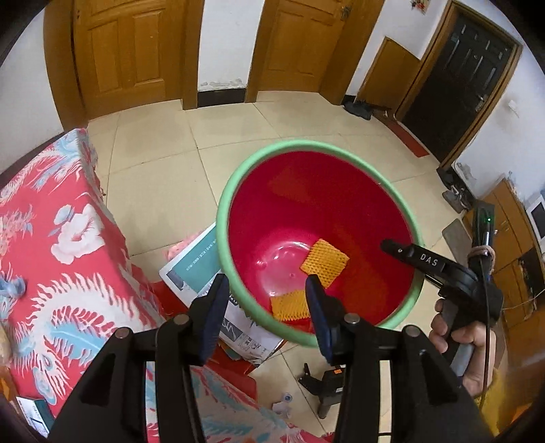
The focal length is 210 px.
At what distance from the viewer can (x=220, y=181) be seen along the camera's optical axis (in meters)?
0.917

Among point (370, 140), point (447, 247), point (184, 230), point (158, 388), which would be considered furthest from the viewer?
point (370, 140)

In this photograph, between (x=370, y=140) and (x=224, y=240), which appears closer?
(x=224, y=240)

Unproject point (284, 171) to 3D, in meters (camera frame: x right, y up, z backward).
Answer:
(0.019, 0.070, -0.266)

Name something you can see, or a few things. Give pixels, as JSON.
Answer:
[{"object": "red floral cloth", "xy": [51, 239]}]

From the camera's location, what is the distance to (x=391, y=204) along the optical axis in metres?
0.251

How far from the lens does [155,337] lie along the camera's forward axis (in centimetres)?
6.8

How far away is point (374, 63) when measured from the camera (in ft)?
4.328

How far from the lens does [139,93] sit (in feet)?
3.489

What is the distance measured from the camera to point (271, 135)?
1.177 metres

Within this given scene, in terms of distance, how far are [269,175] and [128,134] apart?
48.24 inches

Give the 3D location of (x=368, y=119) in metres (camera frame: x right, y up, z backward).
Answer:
(0.951, 1.022, -1.670)

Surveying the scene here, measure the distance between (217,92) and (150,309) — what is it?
4.719 ft

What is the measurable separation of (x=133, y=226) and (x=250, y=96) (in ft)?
3.889

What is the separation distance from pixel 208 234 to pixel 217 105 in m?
1.208

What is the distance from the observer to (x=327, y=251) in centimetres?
31.3

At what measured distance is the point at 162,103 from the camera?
3.912 ft

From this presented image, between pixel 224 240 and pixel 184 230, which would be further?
pixel 184 230
